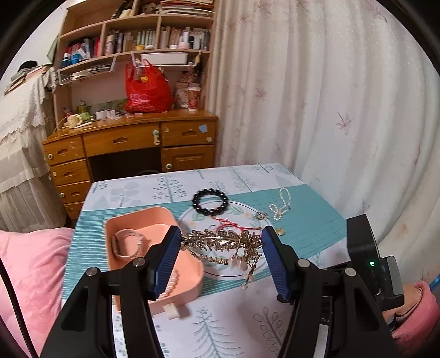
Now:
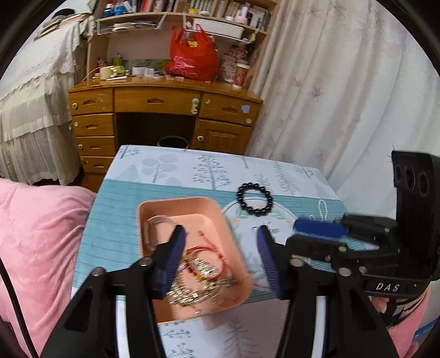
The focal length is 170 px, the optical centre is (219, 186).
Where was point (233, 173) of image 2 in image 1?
[188, 185]
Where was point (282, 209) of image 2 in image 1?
[239, 205]
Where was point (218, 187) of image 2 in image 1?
[176, 199]
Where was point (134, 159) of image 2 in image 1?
[104, 192]
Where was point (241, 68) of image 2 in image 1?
[192, 91]
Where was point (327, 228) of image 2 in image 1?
moved
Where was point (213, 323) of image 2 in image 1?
[178, 315]
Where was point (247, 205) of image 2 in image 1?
[202, 208]
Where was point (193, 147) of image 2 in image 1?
hidden
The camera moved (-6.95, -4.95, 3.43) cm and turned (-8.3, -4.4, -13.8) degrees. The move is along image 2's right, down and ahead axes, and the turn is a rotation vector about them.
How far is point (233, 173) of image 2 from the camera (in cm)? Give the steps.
In image 1: (188, 185)
Lens distortion: small
Corrected for the turn = (188, 185) rotated by (8.3, 4.4, 13.8) degrees = (205, 155)
Disparity in x = 205 - 233 = -28 px
Pixels from centre = 205 - 219 = -14 px
Depth = (focal length * move right - pixels from centre * move ahead) / disparity = (170 * (-6.95) - (-14) * 3.43) / (-28) = (-1181.5 - (-48.02)) / (-28) = -1133.48 / (-28) = 40.5 cm
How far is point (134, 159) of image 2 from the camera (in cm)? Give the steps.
In image 1: (104, 192)
Lens distortion: too large to triangulate
Depth by eye ~ 36.6 cm
